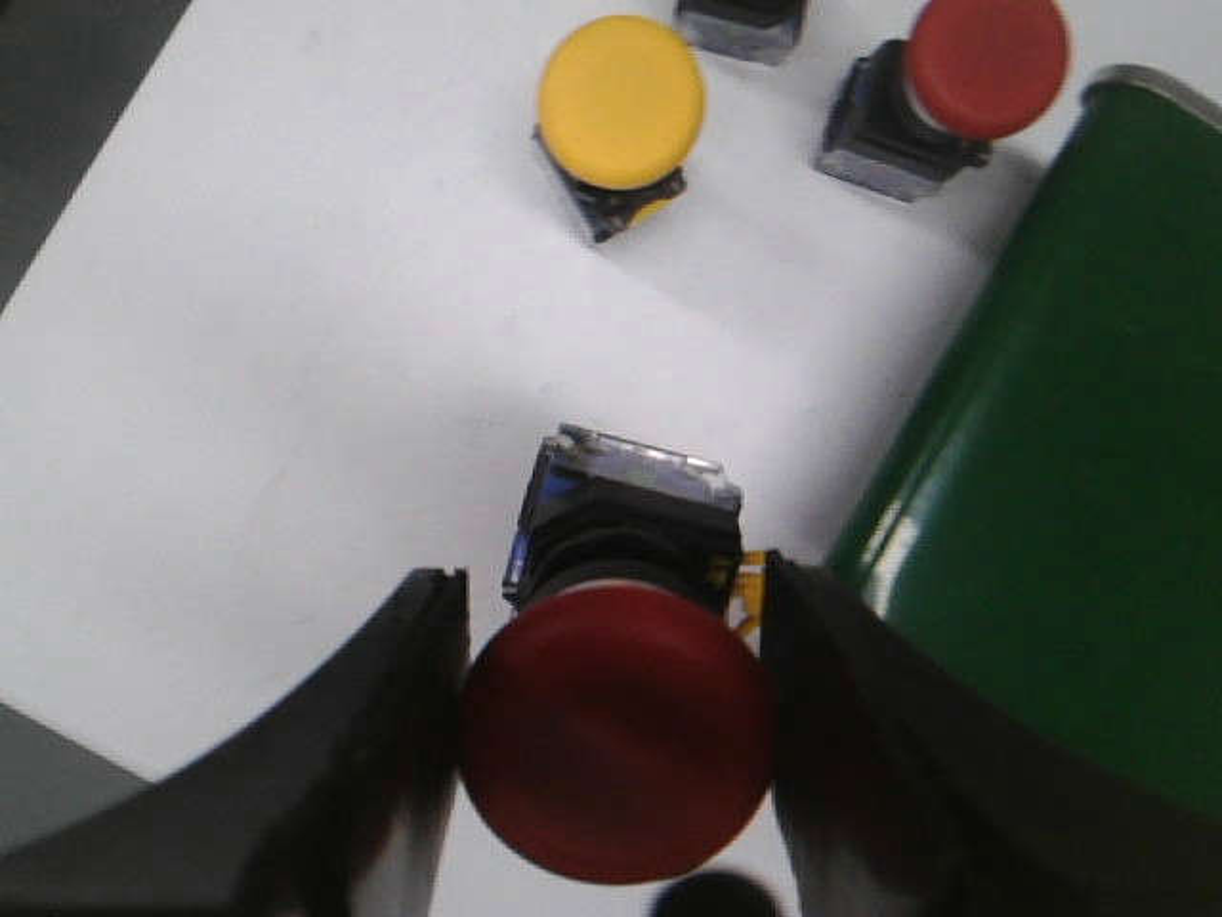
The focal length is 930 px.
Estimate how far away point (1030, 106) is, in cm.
21.7
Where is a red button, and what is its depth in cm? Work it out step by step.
Pixel: (986, 62)
Edge pixels: (907, 69), (1066, 69)
Size in the image = 1066 - 907 = 159 px
Real size ≈ 3.6 cm
Depth = focal length * real size / size in the image = 930 * 3.6 / 159 = 21.1 cm
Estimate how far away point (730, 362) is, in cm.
29.0
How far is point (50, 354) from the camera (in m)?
0.279
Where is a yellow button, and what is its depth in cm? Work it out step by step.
Pixel: (621, 86)
Edge pixels: (539, 102), (703, 102)
Size in the image = 703 - 539 = 164 px
Real size ≈ 3.7 cm
Depth = focal length * real size / size in the image = 930 * 3.7 / 164 = 21.0 cm
